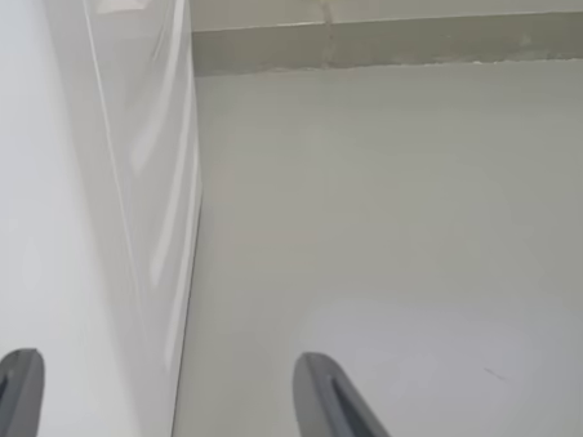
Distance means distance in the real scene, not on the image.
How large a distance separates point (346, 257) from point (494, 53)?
1.704 ft

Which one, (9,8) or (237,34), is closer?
(9,8)

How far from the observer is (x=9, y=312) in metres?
0.297

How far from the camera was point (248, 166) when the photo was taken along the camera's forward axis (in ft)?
2.696

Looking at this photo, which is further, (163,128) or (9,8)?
(163,128)

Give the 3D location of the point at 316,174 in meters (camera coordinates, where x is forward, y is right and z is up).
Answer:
(0.811, 0.027, 0.052)

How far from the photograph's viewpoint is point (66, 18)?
0.227 m

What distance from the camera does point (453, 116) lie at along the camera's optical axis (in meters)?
0.928

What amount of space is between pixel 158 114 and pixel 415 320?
32.8cm

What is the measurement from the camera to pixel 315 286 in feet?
2.139

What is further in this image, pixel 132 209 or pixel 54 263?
pixel 132 209

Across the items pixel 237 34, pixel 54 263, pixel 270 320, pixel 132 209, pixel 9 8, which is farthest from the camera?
pixel 237 34

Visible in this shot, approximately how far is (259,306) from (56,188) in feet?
1.298

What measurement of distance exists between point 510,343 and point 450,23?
1.870ft

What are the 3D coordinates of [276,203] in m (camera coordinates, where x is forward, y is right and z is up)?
(0.759, -0.019, 0.017)

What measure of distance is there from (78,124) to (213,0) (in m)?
0.861

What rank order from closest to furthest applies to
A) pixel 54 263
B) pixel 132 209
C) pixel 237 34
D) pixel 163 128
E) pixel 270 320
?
pixel 54 263 < pixel 132 209 < pixel 163 128 < pixel 270 320 < pixel 237 34

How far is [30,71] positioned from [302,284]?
46.5 centimetres

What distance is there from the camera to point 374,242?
0.711 meters

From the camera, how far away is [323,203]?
30.03 inches

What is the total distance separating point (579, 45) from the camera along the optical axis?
1.051 m

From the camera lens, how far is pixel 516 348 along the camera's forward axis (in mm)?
600

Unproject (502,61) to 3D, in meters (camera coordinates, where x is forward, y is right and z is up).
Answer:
(1.053, 0.304, 0.231)
